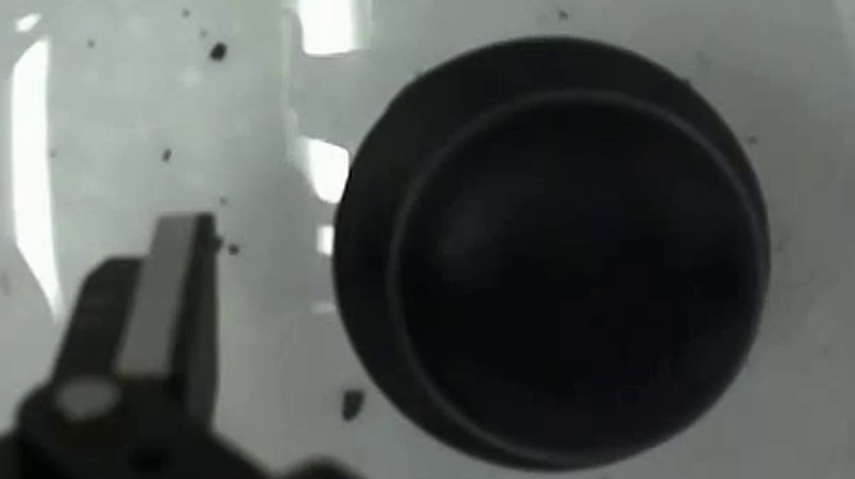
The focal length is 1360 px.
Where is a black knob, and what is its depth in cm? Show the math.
Location: (550, 230)
Opposite edges: (335, 254), (767, 254)
Apparent size = 767 - 335 = 432 px
Physical size ≈ 5.4 cm
Depth = focal length · physical size / apparent size = 1360 · 5.4 / 432 = 17.0 cm
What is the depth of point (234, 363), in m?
0.220
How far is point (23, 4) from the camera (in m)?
0.218
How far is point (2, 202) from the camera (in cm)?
22.0
